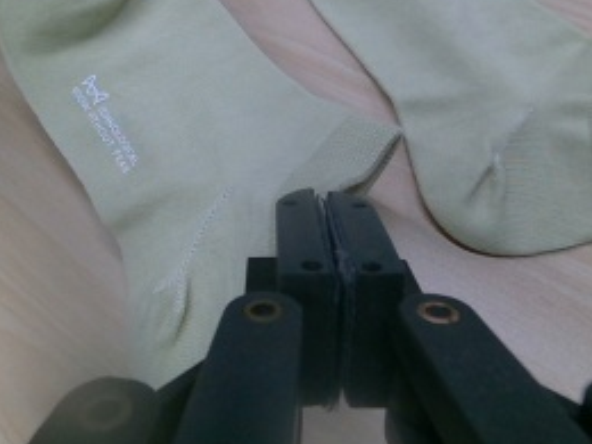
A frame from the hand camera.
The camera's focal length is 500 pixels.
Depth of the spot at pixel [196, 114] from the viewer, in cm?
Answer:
It's about 17.3 cm away.
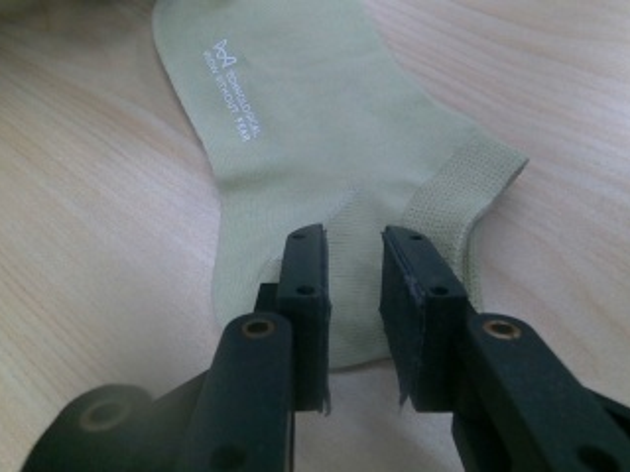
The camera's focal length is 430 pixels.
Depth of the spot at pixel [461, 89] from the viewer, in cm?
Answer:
It's about 16.0 cm away.
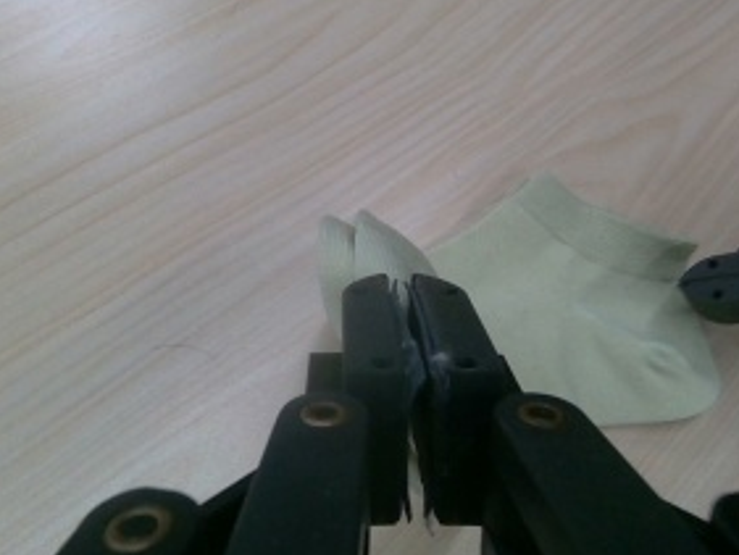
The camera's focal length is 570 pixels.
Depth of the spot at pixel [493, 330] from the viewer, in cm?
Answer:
It's about 20.1 cm away.
